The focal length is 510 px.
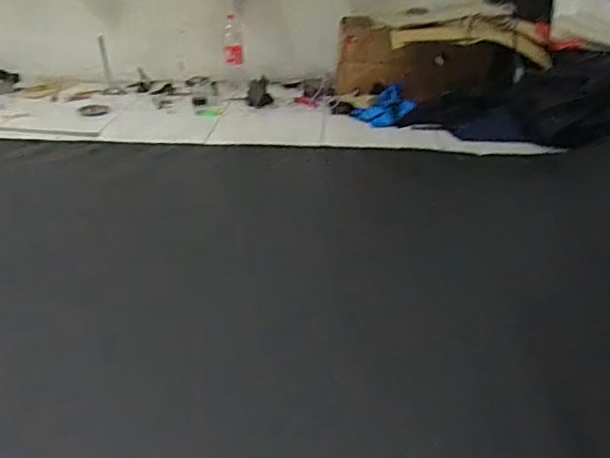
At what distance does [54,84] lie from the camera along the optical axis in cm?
221.0

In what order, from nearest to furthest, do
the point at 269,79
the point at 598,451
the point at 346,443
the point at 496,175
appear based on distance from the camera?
the point at 598,451
the point at 346,443
the point at 496,175
the point at 269,79

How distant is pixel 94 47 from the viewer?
215.2cm

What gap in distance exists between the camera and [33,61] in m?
2.231

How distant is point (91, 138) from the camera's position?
171.0cm

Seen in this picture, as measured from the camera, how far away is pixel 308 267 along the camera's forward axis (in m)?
1.677

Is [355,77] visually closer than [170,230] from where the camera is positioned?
No

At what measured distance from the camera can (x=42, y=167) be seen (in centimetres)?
161.4

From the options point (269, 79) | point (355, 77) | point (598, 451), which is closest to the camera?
point (598, 451)

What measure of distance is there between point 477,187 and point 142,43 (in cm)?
145.7

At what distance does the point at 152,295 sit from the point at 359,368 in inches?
27.61

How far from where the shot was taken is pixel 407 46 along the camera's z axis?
178.5 cm

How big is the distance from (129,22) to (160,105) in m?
0.428

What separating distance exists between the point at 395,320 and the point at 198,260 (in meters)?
0.672

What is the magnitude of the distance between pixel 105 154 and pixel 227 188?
416 mm

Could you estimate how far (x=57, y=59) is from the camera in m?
2.217

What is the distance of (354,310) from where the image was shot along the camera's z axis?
1654 mm

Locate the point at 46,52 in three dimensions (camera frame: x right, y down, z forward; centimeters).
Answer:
(-111.4, -76.3, 220.4)

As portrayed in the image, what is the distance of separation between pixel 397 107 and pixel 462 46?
0.925 feet

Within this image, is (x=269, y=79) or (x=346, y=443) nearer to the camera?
(x=346, y=443)

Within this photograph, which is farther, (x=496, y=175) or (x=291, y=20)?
(x=291, y=20)

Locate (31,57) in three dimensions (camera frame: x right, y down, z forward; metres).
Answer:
(-1.191, -0.746, 2.224)

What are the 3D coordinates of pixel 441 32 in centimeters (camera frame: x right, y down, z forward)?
(45.4, -65.6, 170.4)
